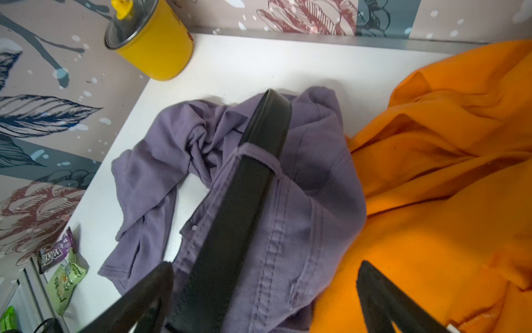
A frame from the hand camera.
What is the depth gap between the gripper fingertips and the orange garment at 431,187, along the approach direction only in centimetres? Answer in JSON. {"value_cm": 9.5}
